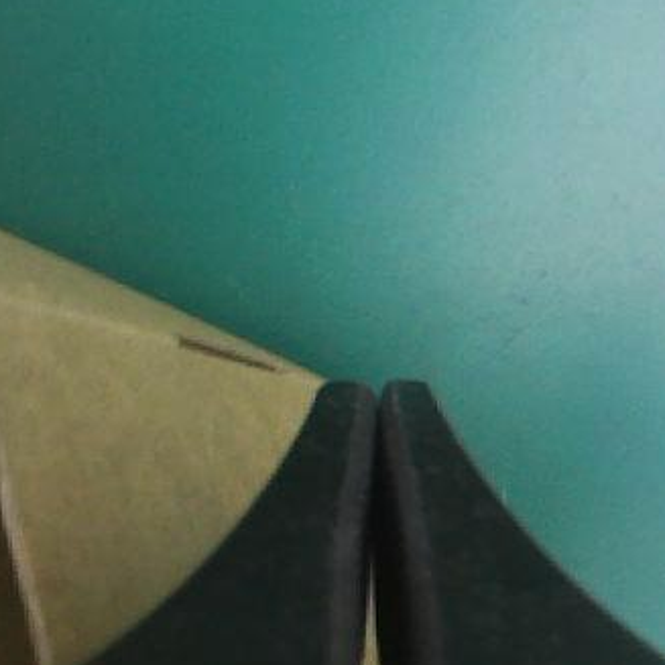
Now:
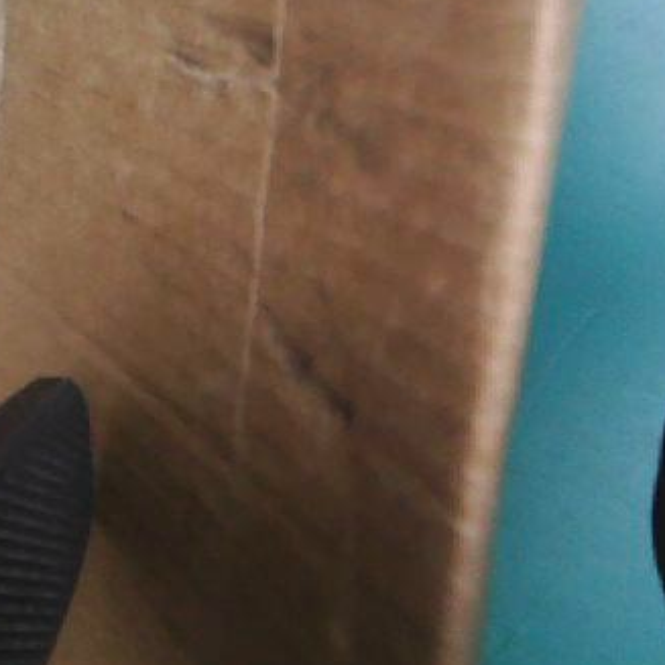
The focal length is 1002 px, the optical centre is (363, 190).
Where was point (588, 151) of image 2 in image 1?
[620, 333]
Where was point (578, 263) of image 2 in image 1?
[619, 408]
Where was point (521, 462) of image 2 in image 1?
[590, 550]
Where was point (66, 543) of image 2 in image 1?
on the gripper
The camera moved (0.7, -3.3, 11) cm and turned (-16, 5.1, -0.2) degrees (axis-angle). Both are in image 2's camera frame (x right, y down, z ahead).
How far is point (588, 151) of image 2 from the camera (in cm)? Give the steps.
Same point in image 1: (620, 333)
Lens distortion: small
With the camera's turn undone = (620, 333) rotated by (16, -5.1, 0.2) degrees = (526, 52)
Shift in y = 52 - 151 = -99 px
Pixels from centre = 52 - 190 = -138 px
Depth = (focal length * move down - pixels from centre * move ahead) / shift = (1002 * (-3.3) - (-138) * 11) / (-99) = (-3306.6 - (-1518)) / (-99) = -1788.6 / (-99) = 18.1 cm
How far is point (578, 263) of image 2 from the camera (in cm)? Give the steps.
Same point in image 1: (619, 408)
Lens distortion: small
With the camera's turn undone = (619, 408) rotated by (16, -5.1, 0.2) degrees = (521, 124)
Shift in y = 124 - 263 = -139 px
Pixels from centre = 124 - 190 = -66 px
Depth = (focal length * move down - pixels from centre * move ahead) / shift = (1002 * (-3.3) - (-66) * 11) / (-139) = (-3306.6 - (-726)) / (-139) = -2580.6 / (-139) = 18.6 cm
